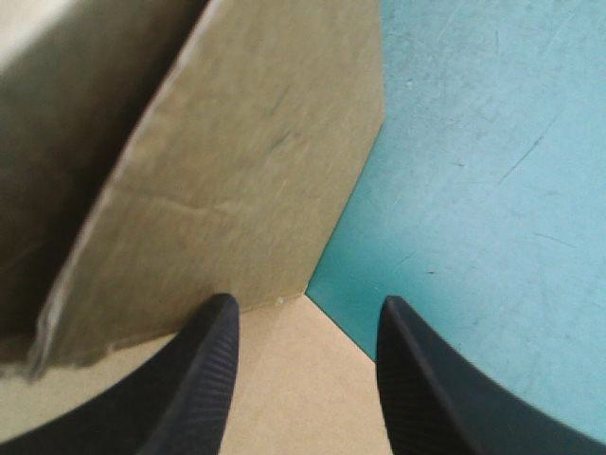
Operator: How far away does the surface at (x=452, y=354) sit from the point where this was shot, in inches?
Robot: I'd estimate 3.6 in.
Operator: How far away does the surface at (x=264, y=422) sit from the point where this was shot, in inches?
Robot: I'd estimate 9.3 in.
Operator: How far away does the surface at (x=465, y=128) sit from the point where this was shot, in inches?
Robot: I'd estimate 9.2 in.
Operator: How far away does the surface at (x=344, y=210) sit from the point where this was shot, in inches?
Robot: I'd estimate 9.5 in.
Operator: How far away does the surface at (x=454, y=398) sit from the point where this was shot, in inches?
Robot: I'd estimate 3.0 in.
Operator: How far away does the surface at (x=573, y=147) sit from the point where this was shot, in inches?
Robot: I'd estimate 8.8 in.
